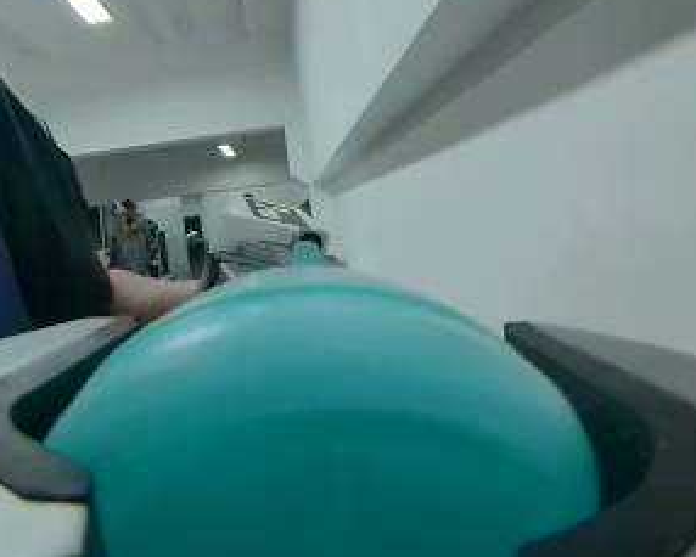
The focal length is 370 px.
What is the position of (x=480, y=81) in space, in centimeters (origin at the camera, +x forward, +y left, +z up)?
(59.9, -25.7, 34.9)

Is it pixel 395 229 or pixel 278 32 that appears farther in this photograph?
pixel 278 32

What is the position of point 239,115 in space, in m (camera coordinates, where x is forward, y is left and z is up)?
(3.025, 0.994, 1.447)

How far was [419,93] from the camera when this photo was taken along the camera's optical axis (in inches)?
32.04

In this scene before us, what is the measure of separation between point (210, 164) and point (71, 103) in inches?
116.45

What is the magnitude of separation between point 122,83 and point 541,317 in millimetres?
3872

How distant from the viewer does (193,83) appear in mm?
2926

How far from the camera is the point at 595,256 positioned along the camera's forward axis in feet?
1.532

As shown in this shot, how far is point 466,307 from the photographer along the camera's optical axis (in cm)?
94.9

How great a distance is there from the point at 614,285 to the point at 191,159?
6.374 m

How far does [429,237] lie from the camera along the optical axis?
3.559ft

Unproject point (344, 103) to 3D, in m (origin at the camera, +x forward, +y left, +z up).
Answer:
(1.089, 0.005, 0.555)

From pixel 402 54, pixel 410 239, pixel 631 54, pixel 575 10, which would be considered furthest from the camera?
pixel 410 239

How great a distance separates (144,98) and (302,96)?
1655mm

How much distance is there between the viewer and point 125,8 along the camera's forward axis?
210.1 centimetres

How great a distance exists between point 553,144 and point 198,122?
3.276 metres

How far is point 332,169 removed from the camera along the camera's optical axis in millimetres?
1964

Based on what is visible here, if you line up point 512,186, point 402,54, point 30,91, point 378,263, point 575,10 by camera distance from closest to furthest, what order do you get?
point 575,10, point 402,54, point 512,186, point 378,263, point 30,91

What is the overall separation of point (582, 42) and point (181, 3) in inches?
124.39

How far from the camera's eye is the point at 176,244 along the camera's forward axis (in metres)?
5.974

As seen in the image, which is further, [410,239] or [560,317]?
[410,239]

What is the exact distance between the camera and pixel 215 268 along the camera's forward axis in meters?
0.252

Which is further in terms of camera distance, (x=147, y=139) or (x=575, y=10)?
(x=147, y=139)
